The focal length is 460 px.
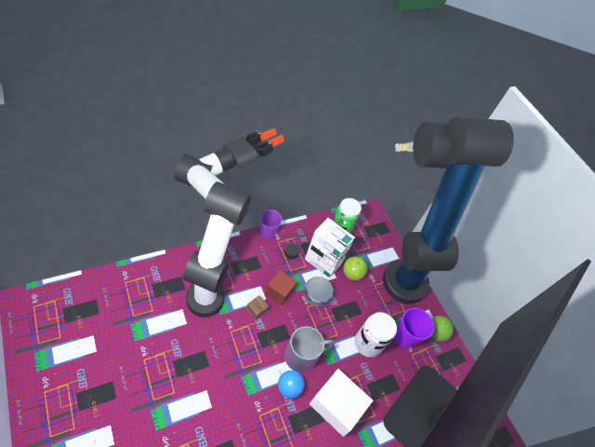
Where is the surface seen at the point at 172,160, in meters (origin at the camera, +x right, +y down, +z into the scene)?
(-0.647, -0.325, 2.398)

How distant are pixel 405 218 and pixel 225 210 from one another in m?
1.582

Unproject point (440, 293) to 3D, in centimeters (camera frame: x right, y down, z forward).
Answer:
(59.9, 29.5, 194.5)

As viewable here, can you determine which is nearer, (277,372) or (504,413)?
(504,413)

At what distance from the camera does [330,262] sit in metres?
1.336

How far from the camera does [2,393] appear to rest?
3.411 feet

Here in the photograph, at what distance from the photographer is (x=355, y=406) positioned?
1.121 metres

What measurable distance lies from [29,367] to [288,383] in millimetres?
624

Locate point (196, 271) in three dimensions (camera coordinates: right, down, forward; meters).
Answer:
(-0.242, 0.115, 1.112)

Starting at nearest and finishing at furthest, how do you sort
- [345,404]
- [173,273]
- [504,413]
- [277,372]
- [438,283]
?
[504,413] → [345,404] → [277,372] → [173,273] → [438,283]

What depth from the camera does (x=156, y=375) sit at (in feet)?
3.777

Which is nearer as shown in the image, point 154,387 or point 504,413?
point 504,413

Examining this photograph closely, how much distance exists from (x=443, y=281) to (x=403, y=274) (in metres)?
0.641

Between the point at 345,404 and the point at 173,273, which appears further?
the point at 173,273

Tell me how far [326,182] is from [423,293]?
1219mm

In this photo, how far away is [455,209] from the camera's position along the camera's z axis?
1127 millimetres

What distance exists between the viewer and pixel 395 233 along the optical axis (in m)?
1.533

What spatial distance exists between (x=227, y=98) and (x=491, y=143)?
1998mm

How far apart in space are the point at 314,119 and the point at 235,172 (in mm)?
646

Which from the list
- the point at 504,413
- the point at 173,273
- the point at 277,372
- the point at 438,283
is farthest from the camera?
the point at 438,283

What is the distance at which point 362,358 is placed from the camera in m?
1.268

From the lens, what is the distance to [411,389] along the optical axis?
123.3cm

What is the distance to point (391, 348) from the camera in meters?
1.300
